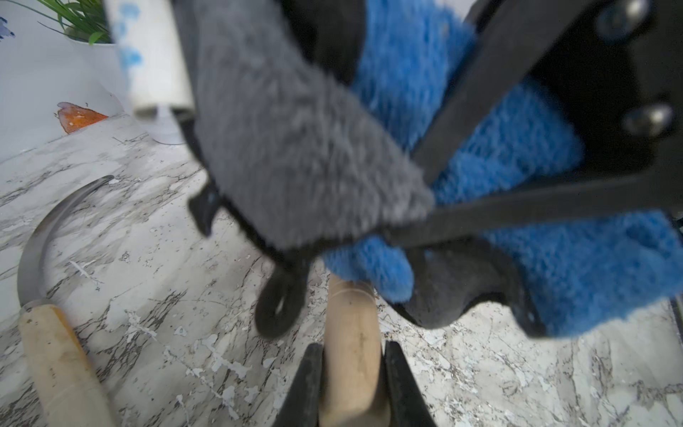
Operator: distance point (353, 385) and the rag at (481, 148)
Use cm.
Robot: 6.7 cm
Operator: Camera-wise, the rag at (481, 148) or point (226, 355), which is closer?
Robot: The rag at (481, 148)
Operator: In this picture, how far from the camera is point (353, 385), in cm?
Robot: 6.7 cm
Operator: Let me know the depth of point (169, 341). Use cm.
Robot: 18.0 cm
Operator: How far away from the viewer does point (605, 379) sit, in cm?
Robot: 17.6 cm
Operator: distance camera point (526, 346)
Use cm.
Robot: 18.8 cm
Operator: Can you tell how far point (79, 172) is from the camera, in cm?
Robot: 29.1 cm
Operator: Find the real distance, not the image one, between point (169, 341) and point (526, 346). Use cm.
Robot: 27.5 cm
